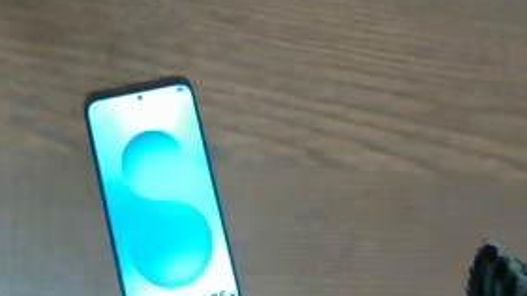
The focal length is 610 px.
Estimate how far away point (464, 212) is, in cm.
46.2
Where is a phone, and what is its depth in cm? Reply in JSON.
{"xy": [180, 289], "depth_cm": 38.9}
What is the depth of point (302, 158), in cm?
43.8
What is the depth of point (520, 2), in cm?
51.7
